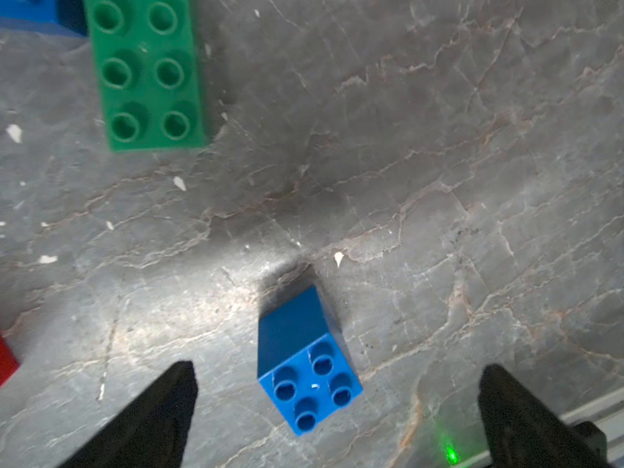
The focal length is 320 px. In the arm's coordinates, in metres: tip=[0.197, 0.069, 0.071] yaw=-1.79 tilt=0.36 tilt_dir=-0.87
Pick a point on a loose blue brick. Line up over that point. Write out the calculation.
Loose blue brick: at (309, 365)
Spot straight below the gripper: (322, 305)
Error right in the picture ≈ -0.008 m
Error up in the picture ≈ -0.016 m
Picture right, in the arm's axes = (cos(yaw), sin(yaw)) = (cos(-1.79), sin(-1.79)) = (-0.217, -0.976)
Picture up, in the arm's axes = (-sin(yaw), cos(yaw)) = (0.976, -0.217)
Move = error right × picture right + error up × picture up = -0.008 × (-0.217, -0.976) + (-0.016) × (0.976, -0.217) = (-0.014, 0.011) m
Target = tip + move = (0.197, 0.069) + (-0.014, 0.011) = (0.183, 0.080) m
Length of the move = √((-0.014)² + 0.011²) = 0.018 m
Lined up to begin with (within 0.02 m)? 0.018 < 0.02, so yes
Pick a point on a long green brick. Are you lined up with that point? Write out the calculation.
Long green brick: at (146, 43)
Spot straight below the gripper: (322, 305)
Error right in the picture ≈ -0.060 m
Error up in the picture ≈ 0.095 m
Picture right, in the arm's axes = (cos(yaw), sin(yaw)) = (cos(-1.79), sin(-1.79)) = (-0.217, -0.976)
Picture up, in the arm's axes = (-sin(yaw), cos(yaw)) = (0.976, -0.217)
Move = error right × picture right + error up × picture up = -0.060 × (-0.217, -0.976) + 0.095 × (0.976, -0.217) = (0.106, 0.038) m
Target = tip + move = (0.197, 0.069) + (0.106, 0.038) = (0.303, 0.107) m
Length of the move = √(0.106² + 0.038²) = 0.113 m
Lined up (within 0.02 m)? 0.113 ≥ 0.02, so no
